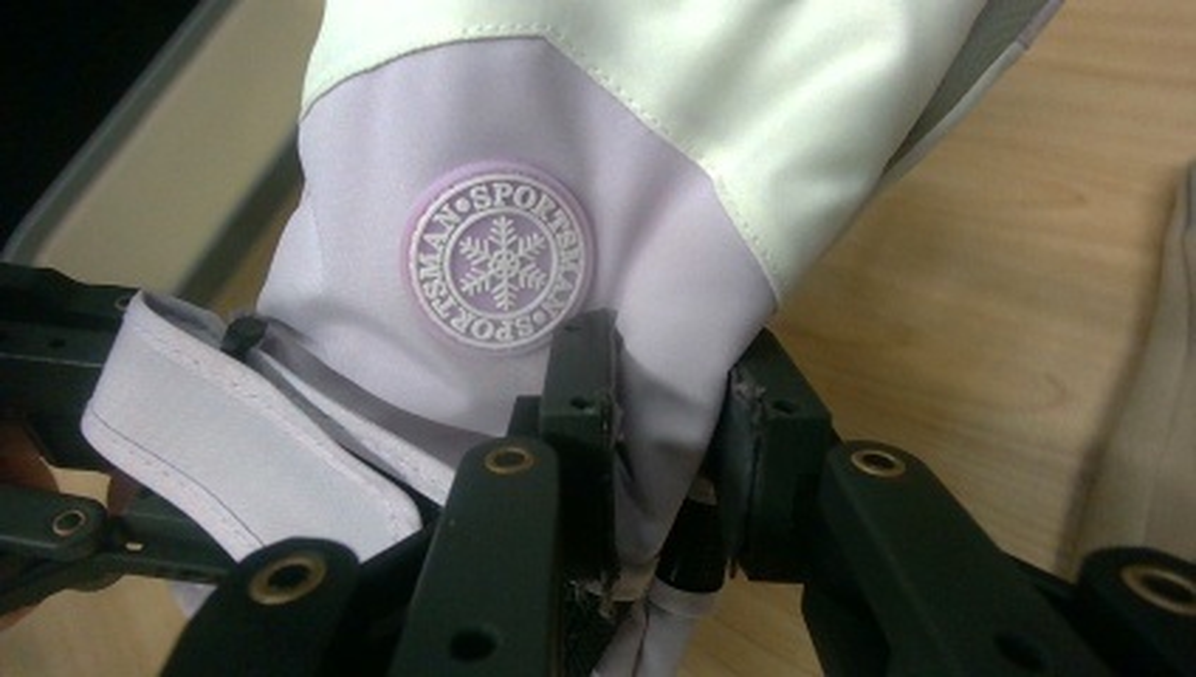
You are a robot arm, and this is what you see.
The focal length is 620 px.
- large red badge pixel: not in frame
